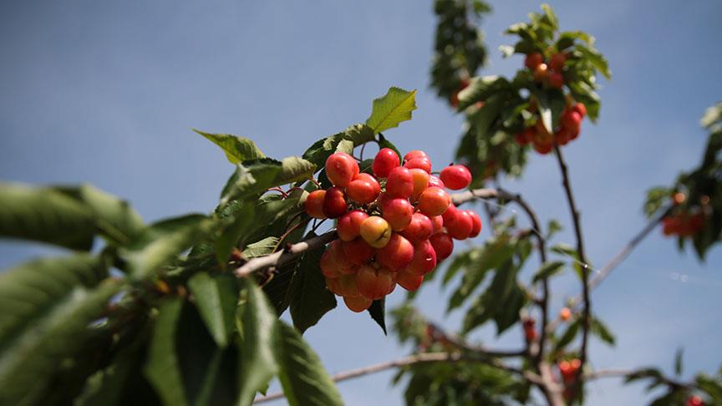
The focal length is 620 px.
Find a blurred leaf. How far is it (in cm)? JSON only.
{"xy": [216, 304], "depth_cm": 36.6}
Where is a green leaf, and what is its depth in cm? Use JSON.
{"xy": [164, 243], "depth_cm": 36.2}
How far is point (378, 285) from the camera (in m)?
0.528
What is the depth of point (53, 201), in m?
0.333
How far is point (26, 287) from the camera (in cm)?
32.2
